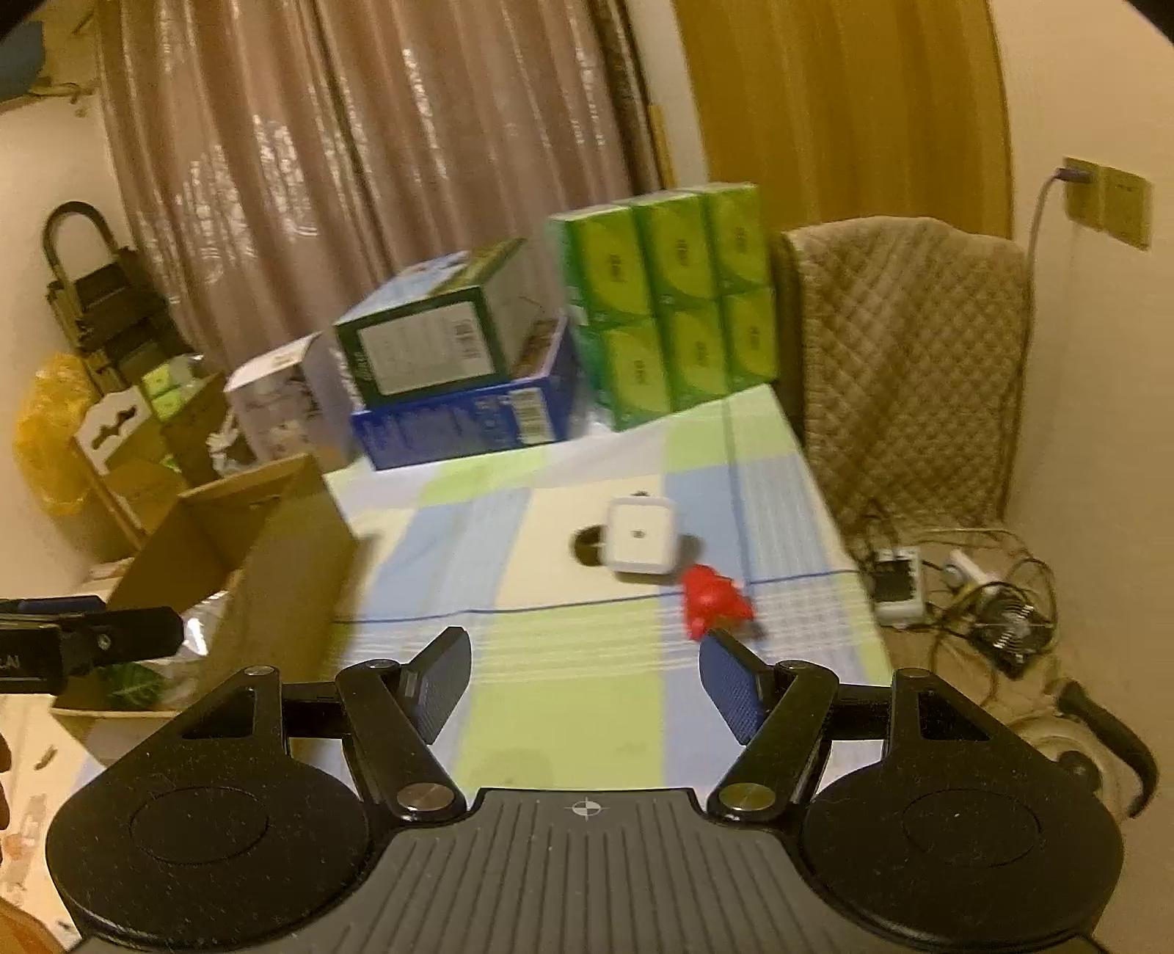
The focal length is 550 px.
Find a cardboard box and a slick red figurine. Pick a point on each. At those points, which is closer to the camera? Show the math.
Cardboard box: at (450, 323), depth ≈ 59.1 cm
Slick red figurine: at (715, 604), depth ≈ 38.3 cm
Depths: 38.3 < 59.1
Answer: slick red figurine
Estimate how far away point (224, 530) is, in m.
0.571
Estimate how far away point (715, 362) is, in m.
0.659
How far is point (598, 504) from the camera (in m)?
0.569
